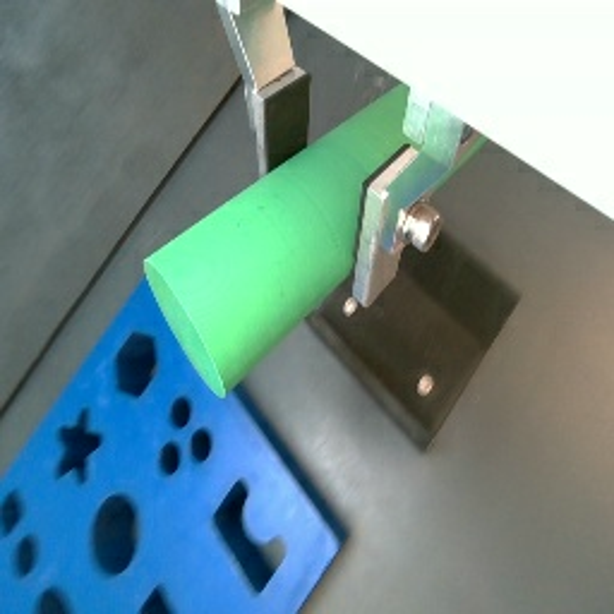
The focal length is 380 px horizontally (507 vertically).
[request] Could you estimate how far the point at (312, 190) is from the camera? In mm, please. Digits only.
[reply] 133
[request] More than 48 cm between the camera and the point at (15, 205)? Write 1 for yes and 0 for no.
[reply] 0
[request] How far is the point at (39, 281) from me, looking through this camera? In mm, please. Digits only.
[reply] 380
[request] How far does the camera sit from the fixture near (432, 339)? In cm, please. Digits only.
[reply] 29.4
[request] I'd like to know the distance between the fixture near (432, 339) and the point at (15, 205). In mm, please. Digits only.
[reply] 396
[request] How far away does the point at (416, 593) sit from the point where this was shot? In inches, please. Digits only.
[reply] 10.4
